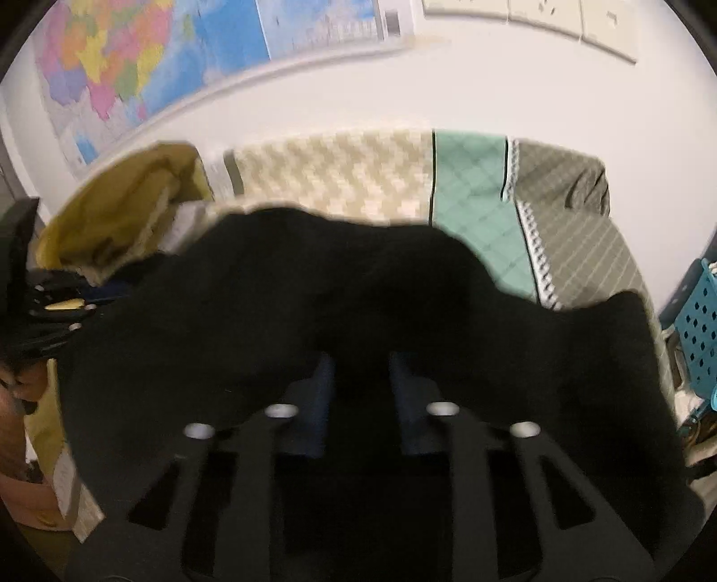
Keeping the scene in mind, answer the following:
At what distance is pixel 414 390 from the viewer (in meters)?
0.09

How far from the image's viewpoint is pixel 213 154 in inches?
13.81

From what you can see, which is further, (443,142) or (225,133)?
(225,133)

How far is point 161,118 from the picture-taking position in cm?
30.3

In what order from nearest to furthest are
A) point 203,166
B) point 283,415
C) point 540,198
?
1. point 283,415
2. point 540,198
3. point 203,166

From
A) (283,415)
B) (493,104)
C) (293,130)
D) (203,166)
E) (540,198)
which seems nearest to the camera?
(283,415)

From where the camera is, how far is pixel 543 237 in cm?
19.7

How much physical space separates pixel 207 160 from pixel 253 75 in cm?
16.8

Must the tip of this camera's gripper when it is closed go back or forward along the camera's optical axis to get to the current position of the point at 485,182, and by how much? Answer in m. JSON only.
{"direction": "forward", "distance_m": 0.144}

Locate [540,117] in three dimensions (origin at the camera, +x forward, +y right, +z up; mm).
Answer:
(212, 200, 189)

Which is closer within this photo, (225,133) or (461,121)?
(461,121)

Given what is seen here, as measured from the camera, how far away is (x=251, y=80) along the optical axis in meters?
0.25

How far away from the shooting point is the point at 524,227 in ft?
0.69

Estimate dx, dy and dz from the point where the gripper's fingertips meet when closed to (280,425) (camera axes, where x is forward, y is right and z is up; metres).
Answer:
(-0.058, -0.024, -0.003)

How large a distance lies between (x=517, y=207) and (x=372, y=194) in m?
0.17

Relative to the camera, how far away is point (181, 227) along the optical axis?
0.31 metres

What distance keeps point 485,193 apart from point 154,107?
51.3cm

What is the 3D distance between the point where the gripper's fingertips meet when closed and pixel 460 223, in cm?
15.8

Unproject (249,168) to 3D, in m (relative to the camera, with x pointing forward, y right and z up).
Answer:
(0.348, -0.157, 0.173)

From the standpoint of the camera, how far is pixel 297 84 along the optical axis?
25.5 centimetres

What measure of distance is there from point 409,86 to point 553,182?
195 millimetres

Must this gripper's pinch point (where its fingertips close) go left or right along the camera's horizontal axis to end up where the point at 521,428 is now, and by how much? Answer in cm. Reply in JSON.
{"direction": "right", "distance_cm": 4.7}

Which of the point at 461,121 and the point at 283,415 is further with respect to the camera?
the point at 461,121

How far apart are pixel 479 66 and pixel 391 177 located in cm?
17.0

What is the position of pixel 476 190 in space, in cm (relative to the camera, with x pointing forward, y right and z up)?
(27.9, 13.2, 11.2)

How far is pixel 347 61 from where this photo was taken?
8.81 inches

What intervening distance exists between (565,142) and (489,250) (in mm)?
197
